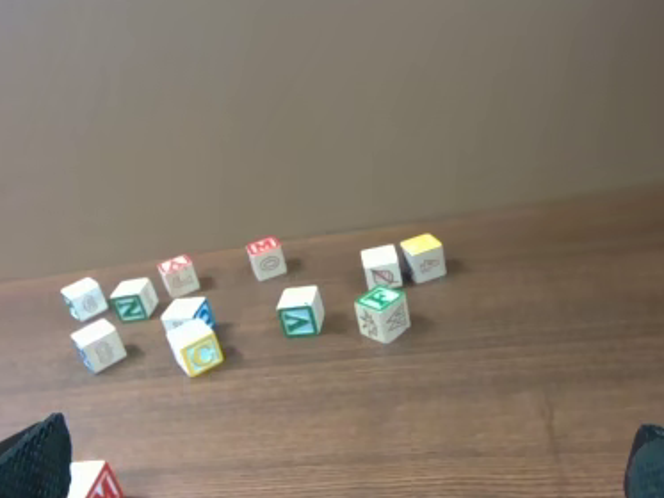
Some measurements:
<question>I need the width of the green-faced cube seen at [301, 312]. Use cm.</question>
<answer>Around 3.6 cm.</answer>
